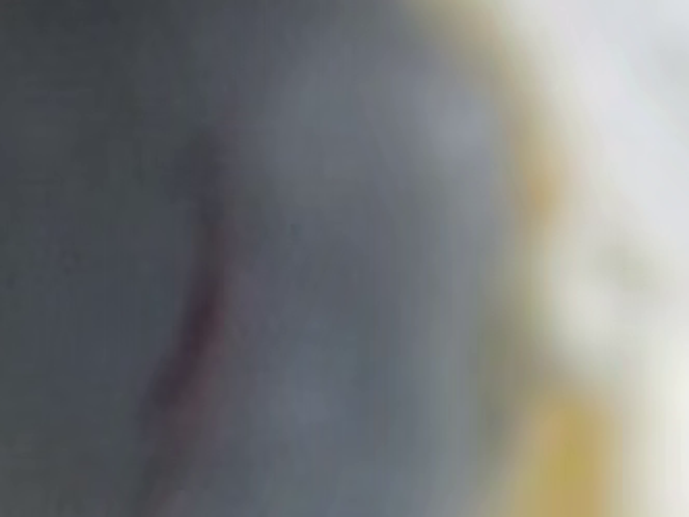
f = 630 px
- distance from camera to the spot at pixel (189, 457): 8.7 cm.
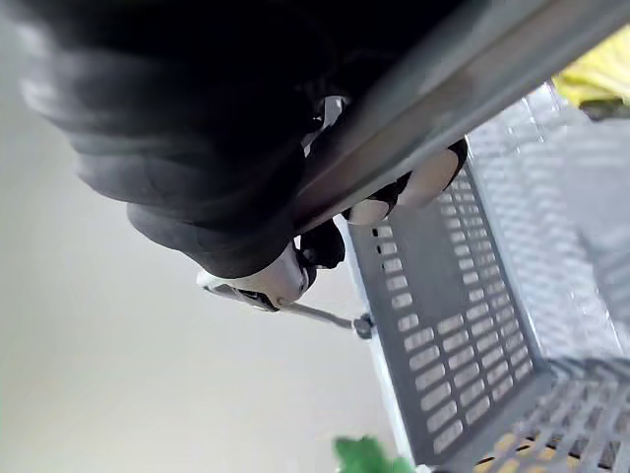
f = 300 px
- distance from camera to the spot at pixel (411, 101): 6.2 cm.
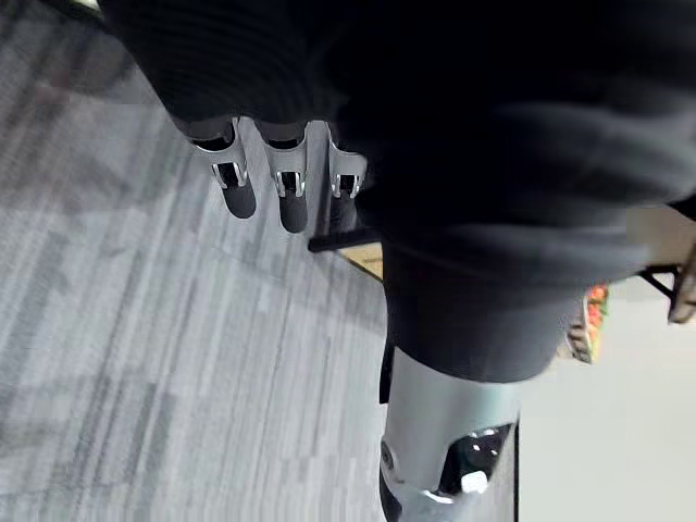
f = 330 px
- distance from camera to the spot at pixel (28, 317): 47.7 cm.
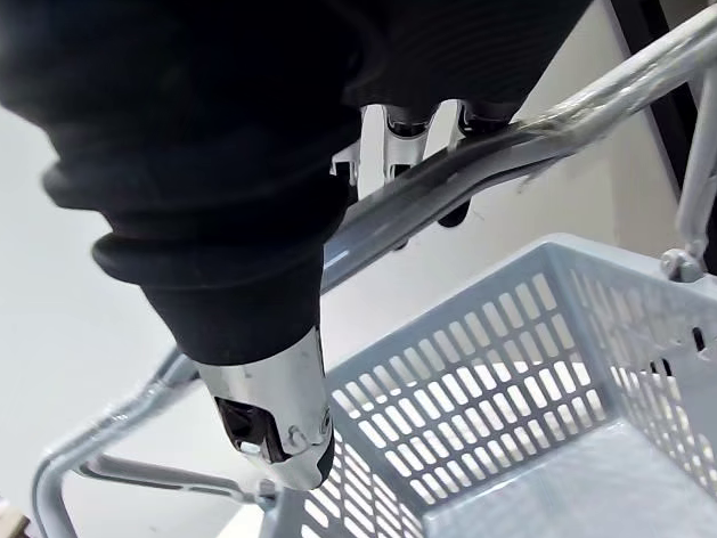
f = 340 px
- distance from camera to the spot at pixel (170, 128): 4.4 cm.
